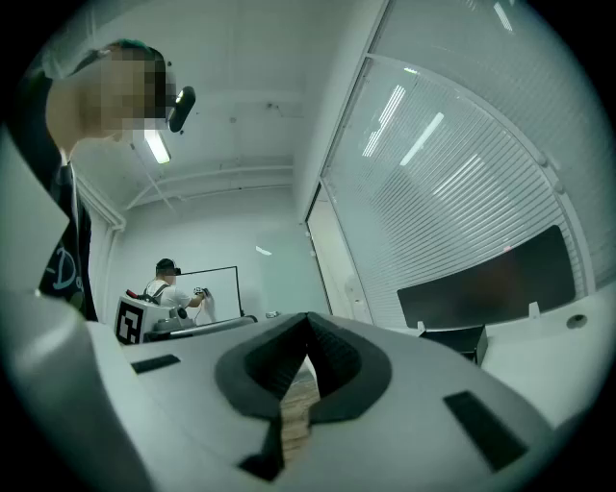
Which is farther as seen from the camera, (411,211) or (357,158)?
(357,158)

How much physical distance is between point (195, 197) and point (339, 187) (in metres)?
2.70

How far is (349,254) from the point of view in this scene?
4.054 ft

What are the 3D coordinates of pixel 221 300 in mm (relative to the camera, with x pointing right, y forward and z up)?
(-1025, 1536, -683)

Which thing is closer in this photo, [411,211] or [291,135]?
[411,211]

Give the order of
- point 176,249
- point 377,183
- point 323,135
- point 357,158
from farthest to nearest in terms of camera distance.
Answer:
point 176,249
point 323,135
point 357,158
point 377,183

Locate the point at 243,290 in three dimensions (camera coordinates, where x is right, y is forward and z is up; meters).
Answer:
(-0.893, 1.906, -0.667)

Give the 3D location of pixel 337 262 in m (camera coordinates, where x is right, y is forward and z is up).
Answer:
(0.357, 1.692, -0.228)

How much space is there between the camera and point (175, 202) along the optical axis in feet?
7.46

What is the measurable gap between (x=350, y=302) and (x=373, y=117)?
1720mm

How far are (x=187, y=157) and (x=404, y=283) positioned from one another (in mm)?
3328

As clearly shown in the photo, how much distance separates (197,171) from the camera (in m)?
2.15

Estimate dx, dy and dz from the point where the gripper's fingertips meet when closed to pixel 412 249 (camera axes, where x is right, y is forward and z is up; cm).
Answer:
(56.7, 56.9, 2.2)

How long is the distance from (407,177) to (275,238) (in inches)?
76.63

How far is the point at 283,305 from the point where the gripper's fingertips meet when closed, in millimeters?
1983

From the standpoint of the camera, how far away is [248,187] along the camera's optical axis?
2.61 meters

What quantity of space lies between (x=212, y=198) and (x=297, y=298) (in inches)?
94.02

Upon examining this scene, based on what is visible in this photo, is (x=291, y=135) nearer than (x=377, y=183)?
No

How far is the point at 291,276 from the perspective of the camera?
81.15 inches

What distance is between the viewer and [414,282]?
0.67 m

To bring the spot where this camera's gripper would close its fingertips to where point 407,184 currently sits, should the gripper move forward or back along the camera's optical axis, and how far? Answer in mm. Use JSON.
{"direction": "forward", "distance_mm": 538}

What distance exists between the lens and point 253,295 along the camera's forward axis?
6.240ft

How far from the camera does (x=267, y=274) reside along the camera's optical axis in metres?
2.04

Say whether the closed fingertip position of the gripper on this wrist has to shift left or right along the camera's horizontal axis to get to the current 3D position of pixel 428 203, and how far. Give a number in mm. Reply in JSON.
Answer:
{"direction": "right", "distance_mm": 577}

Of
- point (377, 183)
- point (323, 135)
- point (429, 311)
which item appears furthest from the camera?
point (323, 135)

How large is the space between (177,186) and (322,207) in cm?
270.3

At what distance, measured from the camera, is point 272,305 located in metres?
1.88
